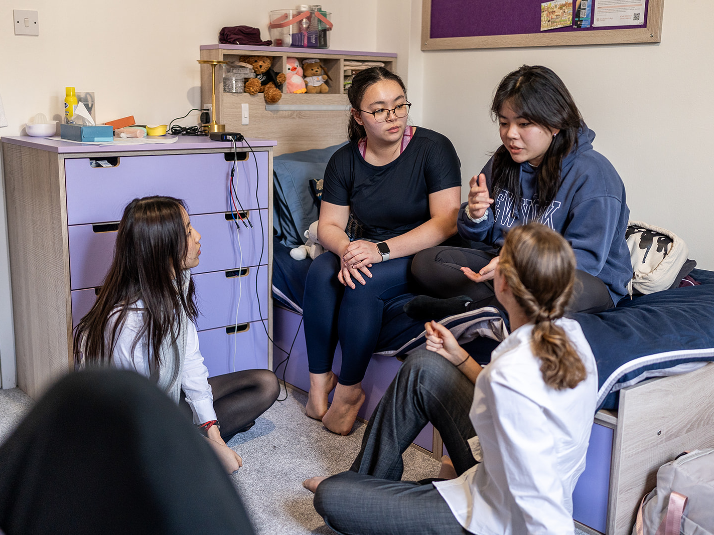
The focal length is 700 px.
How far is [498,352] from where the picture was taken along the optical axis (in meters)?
1.26

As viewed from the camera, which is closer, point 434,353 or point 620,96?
point 434,353

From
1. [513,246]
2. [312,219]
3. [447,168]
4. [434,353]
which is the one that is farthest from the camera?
[312,219]

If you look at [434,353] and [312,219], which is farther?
[312,219]

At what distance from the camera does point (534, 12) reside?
8.36ft

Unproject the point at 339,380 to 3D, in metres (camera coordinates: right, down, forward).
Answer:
(-0.05, 0.34, 2.13)

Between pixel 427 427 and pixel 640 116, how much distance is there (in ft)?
4.06

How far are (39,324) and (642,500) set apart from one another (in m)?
1.82

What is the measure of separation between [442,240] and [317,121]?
1080mm

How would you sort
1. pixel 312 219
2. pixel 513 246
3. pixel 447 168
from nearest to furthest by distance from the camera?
pixel 513 246
pixel 447 168
pixel 312 219

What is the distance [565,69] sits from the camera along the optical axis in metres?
2.50

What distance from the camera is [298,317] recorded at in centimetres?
243

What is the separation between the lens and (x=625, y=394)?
1.47 meters

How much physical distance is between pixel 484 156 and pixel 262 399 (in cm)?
139

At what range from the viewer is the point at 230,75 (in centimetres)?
270

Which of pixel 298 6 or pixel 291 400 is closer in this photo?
pixel 291 400

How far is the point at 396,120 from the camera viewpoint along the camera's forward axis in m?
2.12

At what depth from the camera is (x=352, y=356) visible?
2075mm

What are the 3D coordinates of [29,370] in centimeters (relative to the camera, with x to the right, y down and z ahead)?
(-111, 35, 240)

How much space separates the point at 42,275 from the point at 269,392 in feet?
2.63

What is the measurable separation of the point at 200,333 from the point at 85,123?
2.55 ft

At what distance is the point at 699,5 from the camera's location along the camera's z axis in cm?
209

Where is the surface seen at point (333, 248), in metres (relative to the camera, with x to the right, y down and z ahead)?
(-0.07, -0.06, 2.17)
